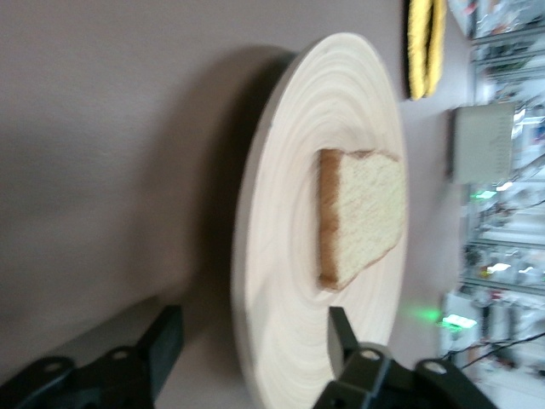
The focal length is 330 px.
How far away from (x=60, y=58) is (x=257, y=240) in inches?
4.51

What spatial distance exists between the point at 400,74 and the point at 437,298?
0.739m

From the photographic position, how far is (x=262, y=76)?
0.227m

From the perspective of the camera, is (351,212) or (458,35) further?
(458,35)

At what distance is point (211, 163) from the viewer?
19.1 centimetres

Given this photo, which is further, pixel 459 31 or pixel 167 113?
pixel 459 31

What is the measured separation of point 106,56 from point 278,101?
8.2cm

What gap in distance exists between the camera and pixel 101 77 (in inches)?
5.39

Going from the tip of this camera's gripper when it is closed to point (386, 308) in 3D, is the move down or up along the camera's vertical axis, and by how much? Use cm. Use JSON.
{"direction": "down", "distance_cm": 6.3}

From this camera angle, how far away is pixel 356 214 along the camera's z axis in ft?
0.962

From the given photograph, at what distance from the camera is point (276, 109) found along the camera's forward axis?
17.2 centimetres

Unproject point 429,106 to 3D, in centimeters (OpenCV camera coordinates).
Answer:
(34.4, -22.7, 73.0)

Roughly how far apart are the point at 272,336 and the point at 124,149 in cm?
14.3

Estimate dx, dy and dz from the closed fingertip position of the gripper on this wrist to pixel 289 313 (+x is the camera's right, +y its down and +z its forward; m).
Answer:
(0.020, 0.014, 0.075)

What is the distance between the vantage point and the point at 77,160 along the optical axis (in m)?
0.131

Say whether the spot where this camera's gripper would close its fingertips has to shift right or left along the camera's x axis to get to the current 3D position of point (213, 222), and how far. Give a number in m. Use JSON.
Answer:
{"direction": "left", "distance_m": 0.026}

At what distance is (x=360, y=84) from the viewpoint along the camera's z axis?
28.9 centimetres

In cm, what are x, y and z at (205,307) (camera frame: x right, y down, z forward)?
(-4.1, 5.8, 19.2)

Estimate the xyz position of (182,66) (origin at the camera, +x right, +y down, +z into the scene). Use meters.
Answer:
(-0.048, -0.074, 0.171)

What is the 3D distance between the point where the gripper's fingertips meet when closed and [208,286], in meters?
0.044

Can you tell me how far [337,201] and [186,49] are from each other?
157mm

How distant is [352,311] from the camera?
13.38 inches

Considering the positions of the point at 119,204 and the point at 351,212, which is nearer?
the point at 119,204

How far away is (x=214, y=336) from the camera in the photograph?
20.0cm

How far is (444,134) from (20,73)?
103.8cm

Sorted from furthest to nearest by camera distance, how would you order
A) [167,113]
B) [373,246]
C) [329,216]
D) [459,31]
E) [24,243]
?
[459,31] → [373,246] → [329,216] → [167,113] → [24,243]

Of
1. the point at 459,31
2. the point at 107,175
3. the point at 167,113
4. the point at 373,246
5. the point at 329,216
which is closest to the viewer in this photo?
the point at 107,175
